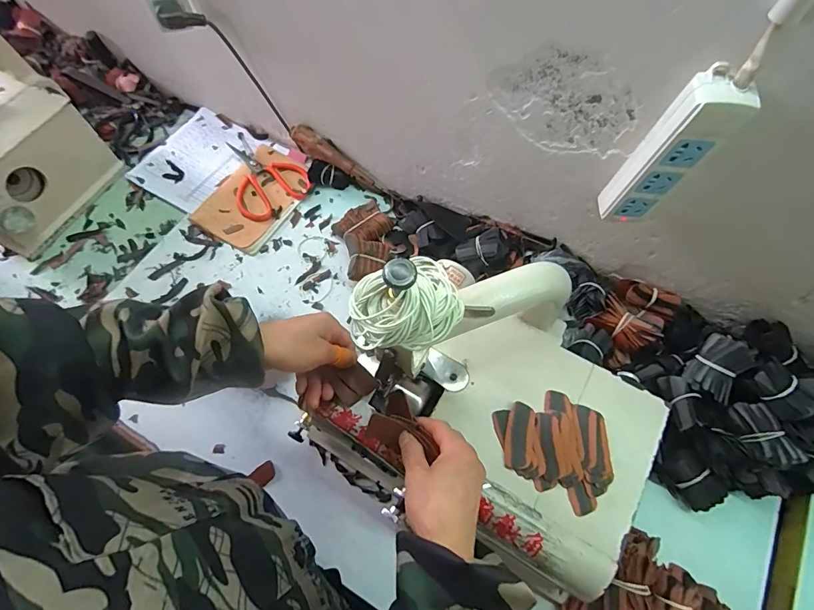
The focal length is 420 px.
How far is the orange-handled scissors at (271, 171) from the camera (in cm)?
78.2
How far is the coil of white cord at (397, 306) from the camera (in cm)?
31.3
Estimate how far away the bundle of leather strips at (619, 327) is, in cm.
57.8
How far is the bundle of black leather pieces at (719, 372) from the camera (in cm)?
53.9
